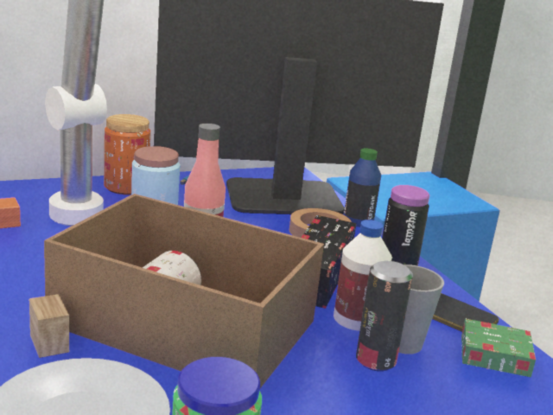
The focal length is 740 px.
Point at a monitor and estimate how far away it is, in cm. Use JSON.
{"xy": [295, 87], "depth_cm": 134.6}
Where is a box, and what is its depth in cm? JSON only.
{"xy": [498, 347], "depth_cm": 95.9}
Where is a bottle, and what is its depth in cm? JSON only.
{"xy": [358, 273], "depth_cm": 99.0}
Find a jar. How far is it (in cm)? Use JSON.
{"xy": [123, 149], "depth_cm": 135.5}
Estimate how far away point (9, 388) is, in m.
0.801
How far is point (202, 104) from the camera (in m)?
1.360
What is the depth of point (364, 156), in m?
1.329
